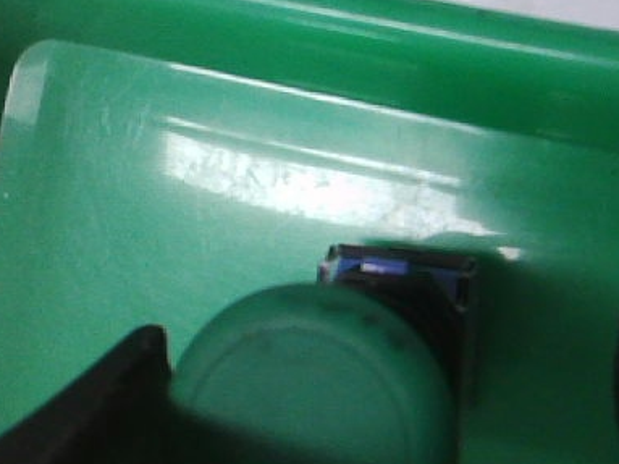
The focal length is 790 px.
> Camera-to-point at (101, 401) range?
9.5 centimetres
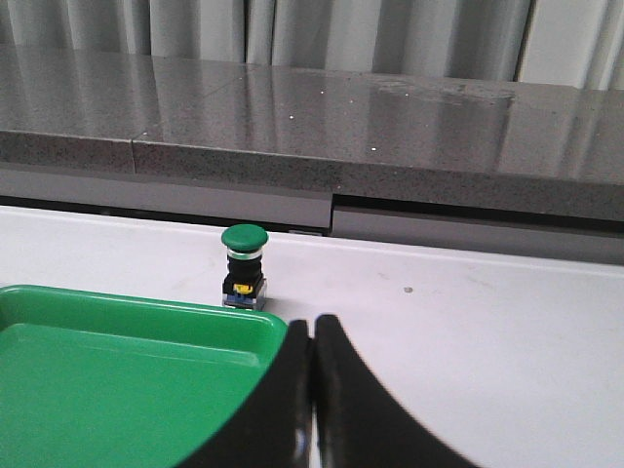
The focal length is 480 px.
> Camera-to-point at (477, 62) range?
97.9 centimetres
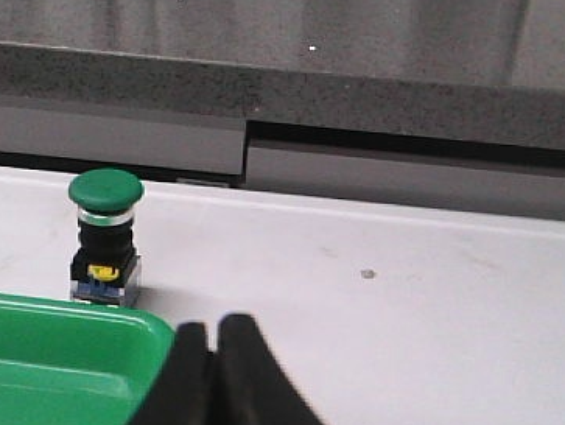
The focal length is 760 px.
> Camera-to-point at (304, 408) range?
8.8 centimetres
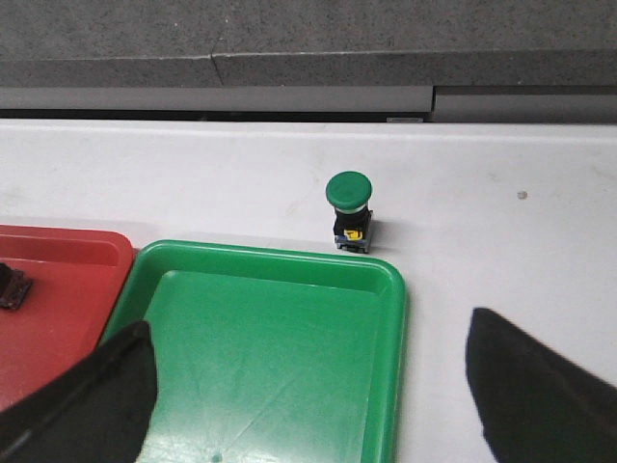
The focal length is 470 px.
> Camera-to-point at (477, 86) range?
47.4 centimetres
